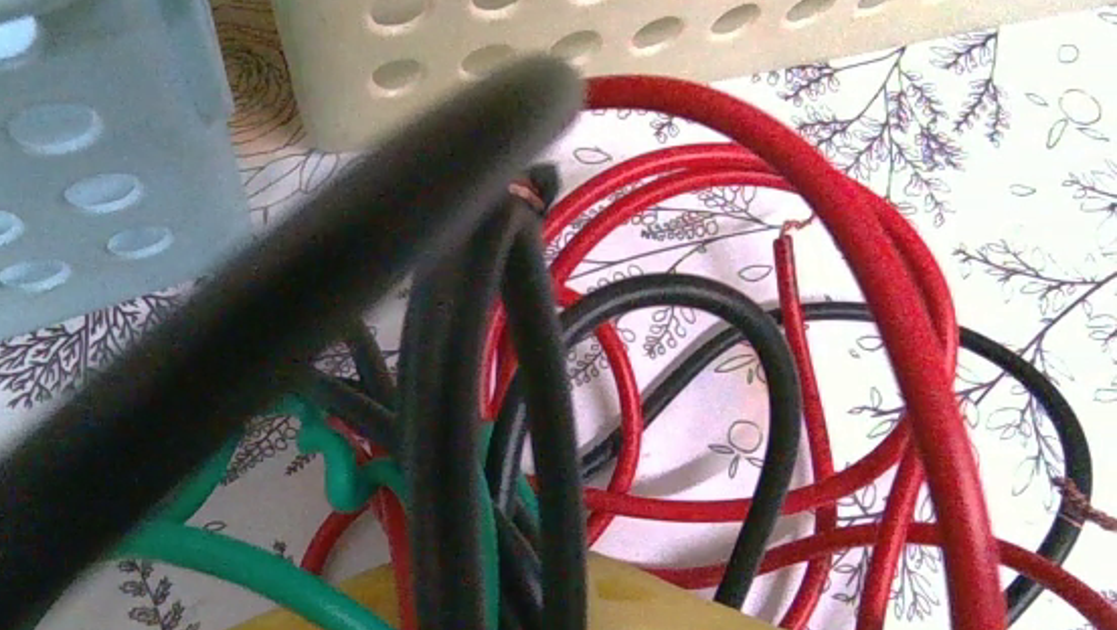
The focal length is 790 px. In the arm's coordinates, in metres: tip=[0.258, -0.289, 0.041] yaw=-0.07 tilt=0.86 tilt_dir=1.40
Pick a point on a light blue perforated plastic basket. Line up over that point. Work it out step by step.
Light blue perforated plastic basket: pixel (31, 167)
Where the gripper would land: (491, 598)
Error right in the image ≈ -0.052 m
Error up in the image ≈ 0.043 m
Image right, in the arm's axes = (cos(yaw), sin(yaw)) = (cos(-0.07), sin(-0.07)) = (0.998, -0.070)
Image up, in the arm's axes = (-sin(yaw), cos(yaw)) = (0.070, 0.998)
Move = error right × image right + error up × image up = -0.052 × (0.998, -0.070) + 0.043 × (0.070, 0.998) = (-0.049, 0.047) m
Goal = tip + move = (0.258, -0.289) + (-0.049, 0.047) = (0.209, -0.242) m
Distance to move = √((-0.049)² + 0.047²) = 0.068 m
Lined up before the move (within 0.02 m)? 0.068 ≥ 0.02, so no
